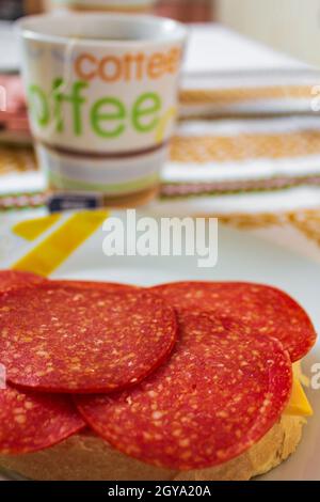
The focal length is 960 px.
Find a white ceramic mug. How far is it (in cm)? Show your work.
Position in the image: (101, 97)
Opposite edges: (95, 14), (108, 195)
Span in pixels = sqrt((108 - 95)^2 + (195 - 14)^2) = 181 px
Actual span: about 8.8 cm
Depth = focal length * actual span / span in pixels = 960 * 8.8 / 181 = 46.7 cm
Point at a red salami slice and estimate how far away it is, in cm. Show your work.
Position in the image: (197, 398)
Opposite edges: (106, 439), (287, 358)
Span in pixels = sqrt((287 - 106)^2 + (439 - 358)^2) = 198 px
Actual span: about 7.0 cm
Depth = focal length * actual span / span in pixels = 960 * 7.0 / 198 = 33.9 cm
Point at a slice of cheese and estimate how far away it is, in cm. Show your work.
Position in the image: (299, 402)
Opposite edges: (294, 376), (300, 416)
Span in pixels = sqrt((300 - 294)^2 + (416 - 376)^2) = 40 px
Actual span: about 1.4 cm
Depth = focal length * actual span / span in pixels = 960 * 1.4 / 40 = 33.6 cm
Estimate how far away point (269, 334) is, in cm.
37.1
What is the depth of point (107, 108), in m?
0.455
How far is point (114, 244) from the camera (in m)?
0.441
